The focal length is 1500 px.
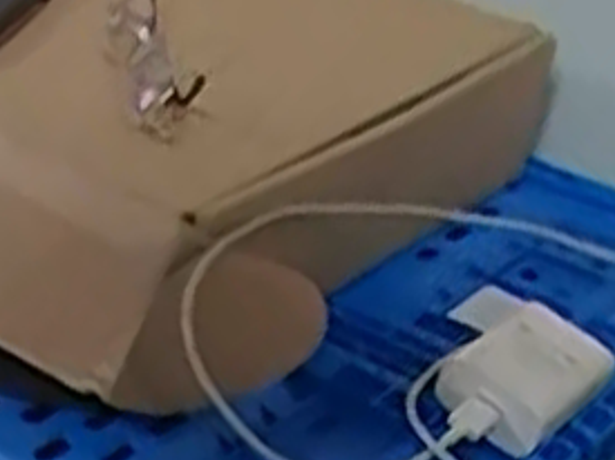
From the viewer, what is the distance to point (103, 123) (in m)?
0.628

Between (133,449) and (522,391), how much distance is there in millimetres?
150

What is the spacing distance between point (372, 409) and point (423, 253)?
0.130 m

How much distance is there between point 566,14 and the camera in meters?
0.856

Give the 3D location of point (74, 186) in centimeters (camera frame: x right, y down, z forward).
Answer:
(-9.3, -1.8, 59.7)

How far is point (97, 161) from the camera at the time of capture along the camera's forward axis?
598mm

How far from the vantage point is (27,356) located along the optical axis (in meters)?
0.585

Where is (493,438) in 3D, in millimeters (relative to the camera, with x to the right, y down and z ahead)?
(71, 80, 583)

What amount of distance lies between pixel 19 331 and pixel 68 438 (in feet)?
0.162

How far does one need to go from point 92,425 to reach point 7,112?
0.141 m

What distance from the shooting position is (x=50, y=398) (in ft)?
1.911

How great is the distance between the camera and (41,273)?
594mm

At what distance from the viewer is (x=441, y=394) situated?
593mm

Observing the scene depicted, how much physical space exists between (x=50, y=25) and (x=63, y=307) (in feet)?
0.576

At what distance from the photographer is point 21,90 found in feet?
2.103

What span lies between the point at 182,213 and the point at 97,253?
0.140 feet

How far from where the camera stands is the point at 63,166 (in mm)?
602

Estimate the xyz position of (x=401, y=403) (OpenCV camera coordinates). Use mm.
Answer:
(38, 70, 613)
